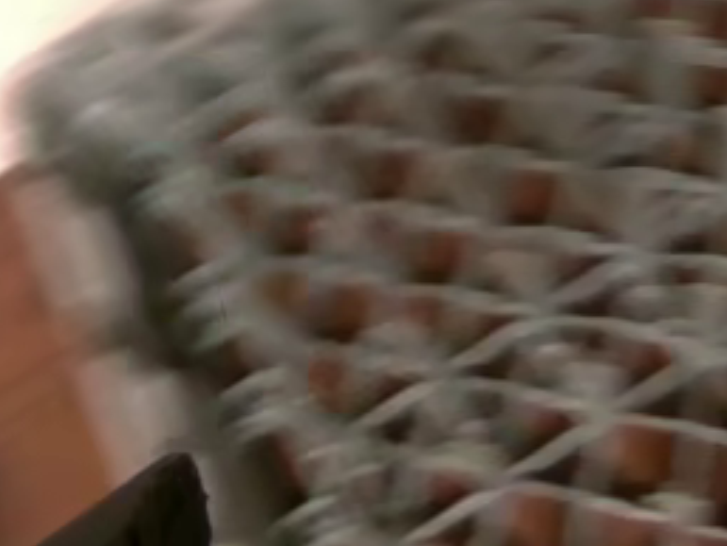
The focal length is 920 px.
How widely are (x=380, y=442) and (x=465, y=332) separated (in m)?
0.063

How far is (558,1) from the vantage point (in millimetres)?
472

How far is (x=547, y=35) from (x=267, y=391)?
0.753 ft

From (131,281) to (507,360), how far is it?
183mm

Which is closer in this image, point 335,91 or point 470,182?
point 470,182

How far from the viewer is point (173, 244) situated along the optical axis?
50.1 centimetres

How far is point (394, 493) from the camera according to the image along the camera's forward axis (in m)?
0.414

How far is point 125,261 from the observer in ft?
1.525

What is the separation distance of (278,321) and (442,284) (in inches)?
3.29

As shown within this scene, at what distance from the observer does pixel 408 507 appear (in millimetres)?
411

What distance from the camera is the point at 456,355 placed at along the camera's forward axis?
1.408 feet

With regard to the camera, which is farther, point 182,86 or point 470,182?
point 182,86

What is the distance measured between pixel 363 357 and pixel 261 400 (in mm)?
52

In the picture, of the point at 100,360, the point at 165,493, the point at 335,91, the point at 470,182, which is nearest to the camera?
the point at 165,493

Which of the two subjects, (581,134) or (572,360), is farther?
(581,134)

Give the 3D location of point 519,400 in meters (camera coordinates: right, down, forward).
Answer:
(0.070, 0.056, 0.409)

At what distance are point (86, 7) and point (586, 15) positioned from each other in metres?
0.269

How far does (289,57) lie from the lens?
510mm

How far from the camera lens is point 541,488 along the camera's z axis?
0.393 m

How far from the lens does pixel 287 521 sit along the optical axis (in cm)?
42.5

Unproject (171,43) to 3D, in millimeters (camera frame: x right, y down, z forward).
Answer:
(-97, -118, 478)

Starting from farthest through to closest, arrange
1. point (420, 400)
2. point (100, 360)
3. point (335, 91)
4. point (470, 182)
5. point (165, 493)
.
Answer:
point (335, 91) → point (470, 182) → point (420, 400) → point (100, 360) → point (165, 493)

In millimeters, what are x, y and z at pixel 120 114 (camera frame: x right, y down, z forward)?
(-126, -84, 496)
